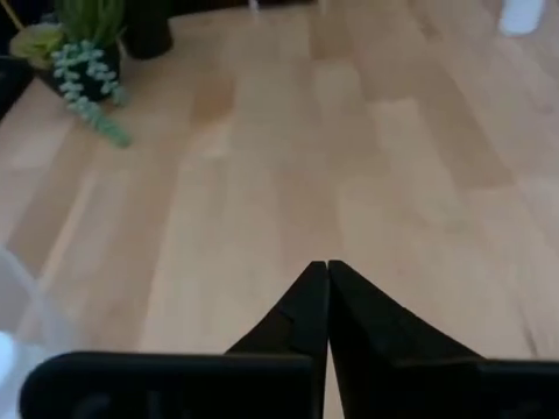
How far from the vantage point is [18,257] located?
12.08 inches

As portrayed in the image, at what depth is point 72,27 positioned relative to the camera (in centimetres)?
39.6

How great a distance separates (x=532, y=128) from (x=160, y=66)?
431 millimetres

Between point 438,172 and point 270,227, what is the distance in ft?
0.485

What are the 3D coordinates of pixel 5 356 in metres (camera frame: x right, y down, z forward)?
(-0.127, 0.068, 0.172)

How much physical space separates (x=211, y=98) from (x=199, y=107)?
20mm

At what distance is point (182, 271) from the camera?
279 mm

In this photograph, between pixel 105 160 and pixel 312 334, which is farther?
pixel 105 160

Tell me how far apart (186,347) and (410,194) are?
202 mm

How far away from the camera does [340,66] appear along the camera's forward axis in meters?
0.442

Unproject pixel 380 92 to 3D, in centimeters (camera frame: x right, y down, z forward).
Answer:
(10.6, -12.4, 40.0)

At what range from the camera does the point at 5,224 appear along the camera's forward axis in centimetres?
33.5

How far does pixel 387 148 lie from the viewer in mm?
342

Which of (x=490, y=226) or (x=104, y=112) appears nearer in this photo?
(x=490, y=226)

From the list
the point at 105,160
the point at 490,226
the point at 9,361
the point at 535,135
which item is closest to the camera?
the point at 9,361

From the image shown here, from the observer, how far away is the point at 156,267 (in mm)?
284

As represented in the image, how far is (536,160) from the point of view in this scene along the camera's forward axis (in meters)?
0.311

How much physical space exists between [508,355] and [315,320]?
20.2cm

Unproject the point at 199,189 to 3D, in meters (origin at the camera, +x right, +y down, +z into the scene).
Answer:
(-0.071, -0.018, 0.335)

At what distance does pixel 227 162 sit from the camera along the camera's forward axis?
1.160ft

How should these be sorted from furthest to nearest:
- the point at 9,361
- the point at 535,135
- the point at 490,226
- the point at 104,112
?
the point at 104,112 → the point at 535,135 → the point at 490,226 → the point at 9,361

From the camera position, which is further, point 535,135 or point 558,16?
point 558,16

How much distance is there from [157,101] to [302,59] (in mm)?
181
